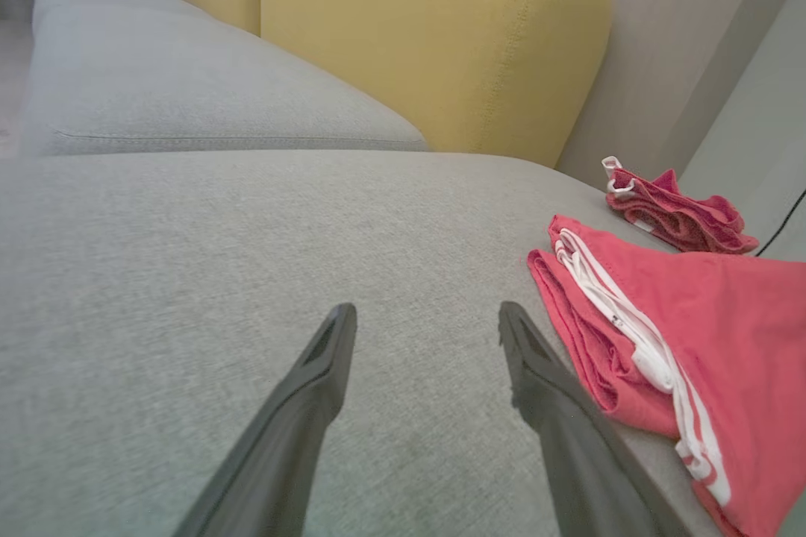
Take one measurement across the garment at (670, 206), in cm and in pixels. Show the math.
True size ≈ 15.8 cm
Endpoints: (606, 172), (751, 250)
Apparent size = √((751 - 606)² + (250 - 172)²) = 165 px
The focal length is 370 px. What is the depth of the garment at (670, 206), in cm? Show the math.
Depth = focal length × true size / apparent size = 370 × 15.8 / 165 = 35.4 cm
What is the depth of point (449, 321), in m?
0.178
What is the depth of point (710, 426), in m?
0.157
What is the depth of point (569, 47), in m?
0.651
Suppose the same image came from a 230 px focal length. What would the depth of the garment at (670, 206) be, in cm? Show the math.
Depth = focal length × true size / apparent size = 230 × 15.8 / 165 = 22.0 cm
